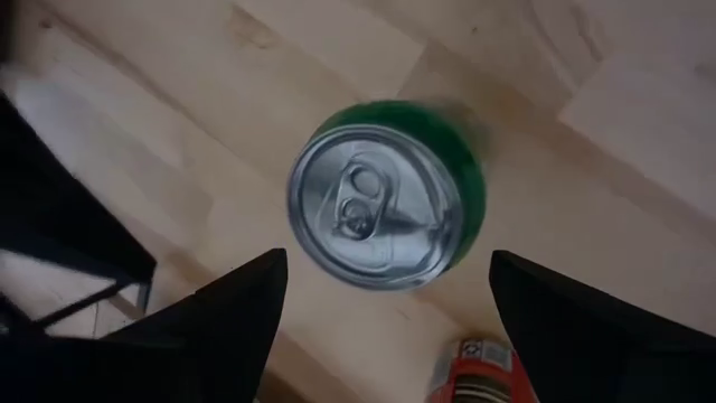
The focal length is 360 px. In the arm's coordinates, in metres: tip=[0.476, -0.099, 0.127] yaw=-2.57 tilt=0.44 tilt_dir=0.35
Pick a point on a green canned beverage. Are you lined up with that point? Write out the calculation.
Green canned beverage: pixel (385, 207)
Where the gripper would land: (393, 268)
Error right in the image ≈ -0.001 m
Error up in the image ≈ 0.020 m
Image right, in the arm's axes = (cos(yaw), sin(yaw)) = (cos(-2.57), sin(-2.57)) = (-0.841, -0.541)
Image up, in the arm's axes = (-sin(yaw), cos(yaw)) = (0.541, -0.841)
Move = error right × image right + error up × image up = -0.001 × (-0.841, -0.541) + 0.020 × (0.541, -0.841) = (0.012, -0.016) m
New position = tip + move = (0.476, -0.099) + (0.012, -0.016) = (0.488, -0.115) m
Distance to move = √(0.012² + (-0.016)²) = 0.02000 m
Lined up (within 0.02 m)? 0.02000 ≥ 0.02, so no
